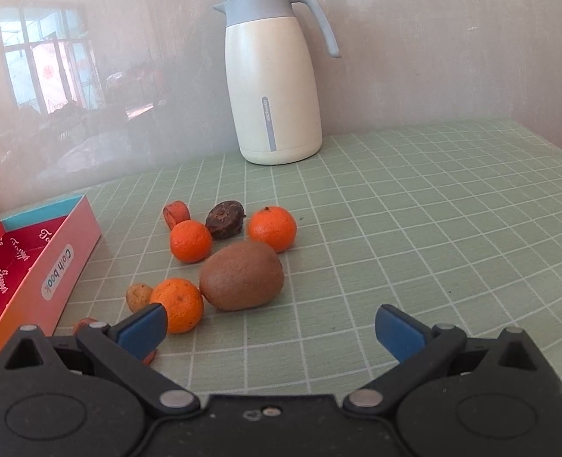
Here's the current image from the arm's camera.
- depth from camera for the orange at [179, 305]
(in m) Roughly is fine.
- ~0.20 m
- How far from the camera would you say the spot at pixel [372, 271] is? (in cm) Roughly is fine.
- ~24 cm
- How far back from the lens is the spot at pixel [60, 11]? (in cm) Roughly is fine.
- ~38 cm
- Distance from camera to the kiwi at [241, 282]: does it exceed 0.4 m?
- Nope
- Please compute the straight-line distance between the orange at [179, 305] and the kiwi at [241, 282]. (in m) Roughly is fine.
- ~0.04 m
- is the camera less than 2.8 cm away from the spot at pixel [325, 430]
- Nope
